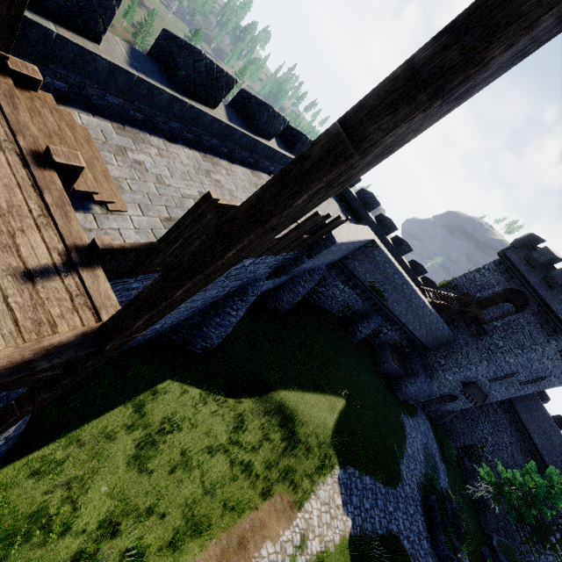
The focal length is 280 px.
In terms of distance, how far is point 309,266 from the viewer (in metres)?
13.8

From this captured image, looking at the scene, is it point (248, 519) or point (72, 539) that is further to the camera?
point (248, 519)

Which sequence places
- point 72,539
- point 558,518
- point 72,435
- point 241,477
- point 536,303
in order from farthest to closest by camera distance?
1. point 558,518
2. point 536,303
3. point 241,477
4. point 72,435
5. point 72,539

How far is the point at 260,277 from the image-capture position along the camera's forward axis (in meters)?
12.6

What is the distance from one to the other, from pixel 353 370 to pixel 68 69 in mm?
22726

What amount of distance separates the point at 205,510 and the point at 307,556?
4715 mm

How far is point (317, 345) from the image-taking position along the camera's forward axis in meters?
20.9

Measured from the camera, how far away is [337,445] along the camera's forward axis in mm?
15938

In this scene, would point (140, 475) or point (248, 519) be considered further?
point (248, 519)

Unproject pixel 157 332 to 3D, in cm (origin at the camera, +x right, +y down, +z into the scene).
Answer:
(-535, 223, 1218)

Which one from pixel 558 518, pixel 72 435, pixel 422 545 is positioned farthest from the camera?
pixel 558 518

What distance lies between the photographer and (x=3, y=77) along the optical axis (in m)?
3.55

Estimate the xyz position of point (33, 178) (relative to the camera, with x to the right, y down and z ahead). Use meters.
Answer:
(-2.86, -1.18, 3.25)

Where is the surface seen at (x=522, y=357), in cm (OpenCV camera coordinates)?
(2006, 637, 2330)

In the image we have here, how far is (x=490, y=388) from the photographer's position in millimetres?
27797

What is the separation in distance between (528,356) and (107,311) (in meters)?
30.5

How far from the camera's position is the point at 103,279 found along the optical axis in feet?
10.8

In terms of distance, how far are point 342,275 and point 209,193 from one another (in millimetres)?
18269

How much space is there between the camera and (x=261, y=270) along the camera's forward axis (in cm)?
1100

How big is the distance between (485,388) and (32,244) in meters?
35.5

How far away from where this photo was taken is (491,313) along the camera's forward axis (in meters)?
32.1

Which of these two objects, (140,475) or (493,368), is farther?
(493,368)

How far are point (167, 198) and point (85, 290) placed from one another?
3427mm
